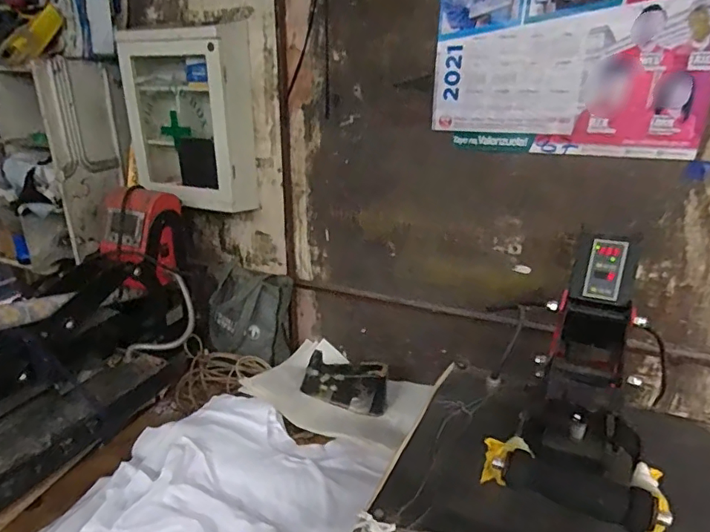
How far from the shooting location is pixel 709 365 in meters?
1.014

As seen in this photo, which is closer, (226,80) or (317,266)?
(226,80)

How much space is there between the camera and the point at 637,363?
107.4 centimetres

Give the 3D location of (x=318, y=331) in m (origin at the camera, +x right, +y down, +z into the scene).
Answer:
(-0.103, 0.179, 1.363)

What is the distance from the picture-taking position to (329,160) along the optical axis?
3.920 ft

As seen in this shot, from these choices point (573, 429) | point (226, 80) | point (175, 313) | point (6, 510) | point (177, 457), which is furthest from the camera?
point (175, 313)

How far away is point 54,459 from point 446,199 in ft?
2.985

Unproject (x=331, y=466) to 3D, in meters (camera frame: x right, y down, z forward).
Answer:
(-0.047, 0.390, 0.960)

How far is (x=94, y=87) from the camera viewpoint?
122.5cm

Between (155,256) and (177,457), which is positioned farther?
(155,256)

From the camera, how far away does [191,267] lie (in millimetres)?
1400

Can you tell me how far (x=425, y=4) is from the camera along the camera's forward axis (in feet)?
3.306

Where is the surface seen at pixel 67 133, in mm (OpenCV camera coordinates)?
(-698, -322, 1196)

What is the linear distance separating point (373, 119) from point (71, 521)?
97.7cm

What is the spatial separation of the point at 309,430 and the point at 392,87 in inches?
29.40

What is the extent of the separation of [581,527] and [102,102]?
131.6 centimetres

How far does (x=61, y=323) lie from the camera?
0.985 meters

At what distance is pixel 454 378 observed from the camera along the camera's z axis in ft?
2.752

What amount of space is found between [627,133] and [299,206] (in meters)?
0.692

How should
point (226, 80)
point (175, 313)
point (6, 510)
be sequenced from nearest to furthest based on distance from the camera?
point (6, 510), point (226, 80), point (175, 313)

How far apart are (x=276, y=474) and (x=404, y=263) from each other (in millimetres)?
554

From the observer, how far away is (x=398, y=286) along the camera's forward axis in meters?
1.225
